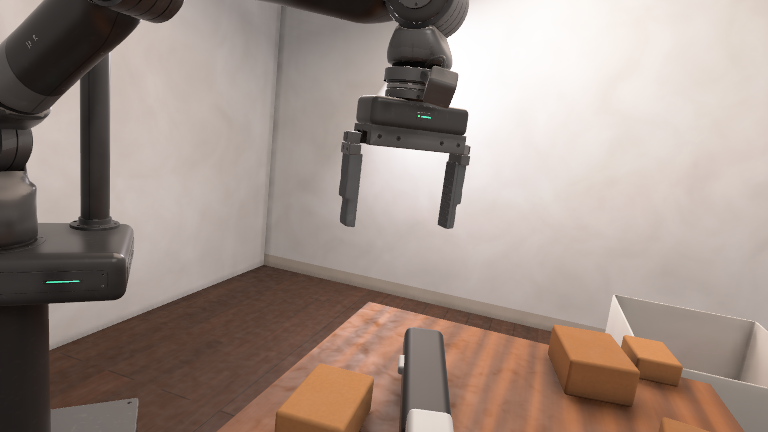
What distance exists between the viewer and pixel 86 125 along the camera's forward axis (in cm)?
89.0

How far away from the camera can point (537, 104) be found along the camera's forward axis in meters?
2.655

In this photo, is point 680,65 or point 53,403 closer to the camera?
point 53,403

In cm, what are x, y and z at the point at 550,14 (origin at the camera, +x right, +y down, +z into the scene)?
(94.8, -114.7, 257.0)

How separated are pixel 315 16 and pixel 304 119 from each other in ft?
2.249

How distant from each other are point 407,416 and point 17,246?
2.357 feet

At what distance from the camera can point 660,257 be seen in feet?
8.356

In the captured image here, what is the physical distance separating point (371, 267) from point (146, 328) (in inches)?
56.40

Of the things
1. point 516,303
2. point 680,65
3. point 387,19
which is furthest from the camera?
point 516,303

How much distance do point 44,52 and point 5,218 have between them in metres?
0.302

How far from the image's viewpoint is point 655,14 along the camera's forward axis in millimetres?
2404

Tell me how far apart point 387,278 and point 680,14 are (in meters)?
2.263

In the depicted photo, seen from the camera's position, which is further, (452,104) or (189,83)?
(452,104)

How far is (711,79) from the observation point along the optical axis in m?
2.360

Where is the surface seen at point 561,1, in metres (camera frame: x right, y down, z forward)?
(1.000, -1.208, 2.543)

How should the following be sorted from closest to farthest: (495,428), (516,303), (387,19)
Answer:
(387,19) < (495,428) < (516,303)

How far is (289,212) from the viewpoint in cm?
330.8

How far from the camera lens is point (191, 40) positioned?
241.3cm

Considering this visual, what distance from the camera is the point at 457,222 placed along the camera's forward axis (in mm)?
2905

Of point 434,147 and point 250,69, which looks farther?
point 250,69

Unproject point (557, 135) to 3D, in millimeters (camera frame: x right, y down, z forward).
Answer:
(1015, -471, 2641)

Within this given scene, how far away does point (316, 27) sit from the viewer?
304.9 cm

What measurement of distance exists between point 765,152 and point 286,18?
9.648ft
